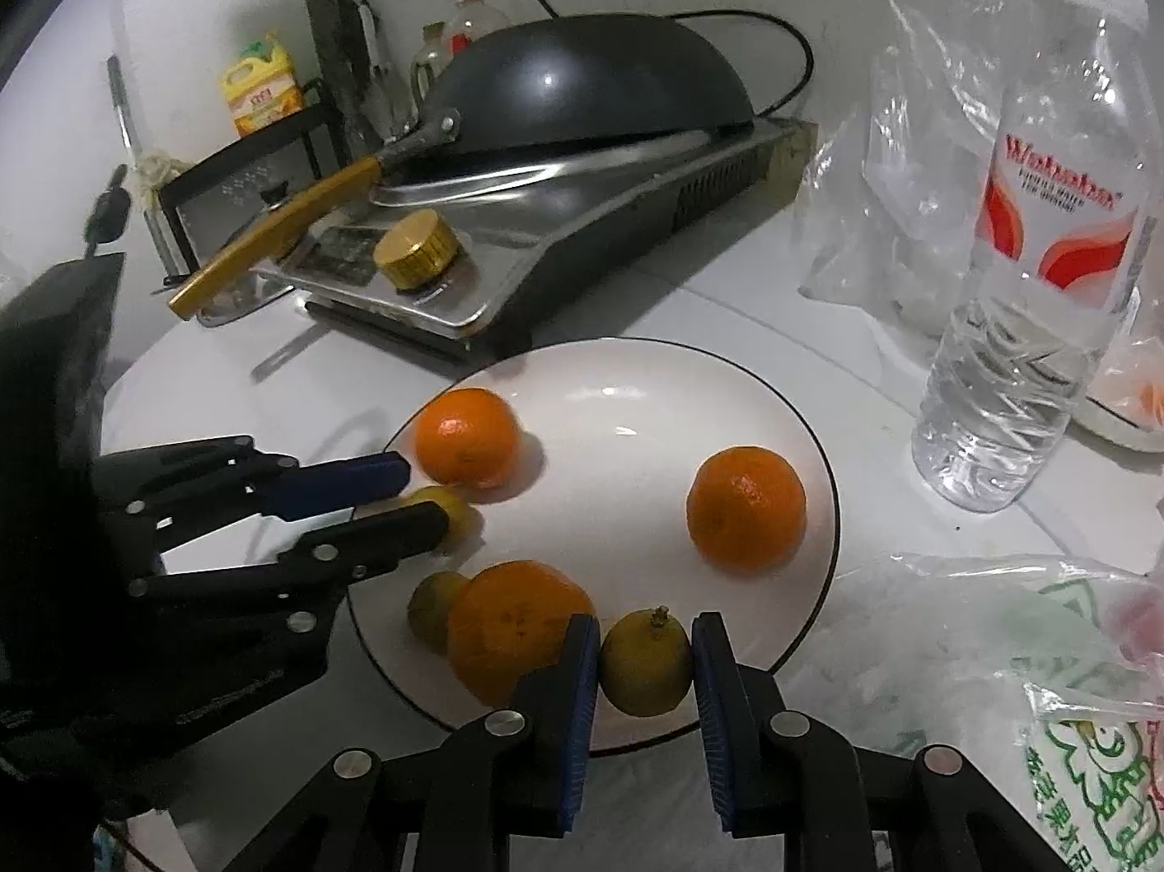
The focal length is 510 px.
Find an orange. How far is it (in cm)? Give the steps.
Position in the image: (744, 500)
Endpoints: (746, 446), (746, 571)
Size in the image = 571 - 446 = 125 px
Actual size ≈ 4.0 cm
Depth = focal length * actual size / size in the image = 510 * 4.0 / 125 = 16.3 cm
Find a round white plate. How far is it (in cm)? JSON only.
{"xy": [620, 422], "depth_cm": 22.3}
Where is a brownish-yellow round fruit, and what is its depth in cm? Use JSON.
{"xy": [643, 652], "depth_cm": 10.8}
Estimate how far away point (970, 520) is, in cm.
18.9
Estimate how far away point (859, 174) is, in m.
0.22
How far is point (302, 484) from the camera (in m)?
0.15
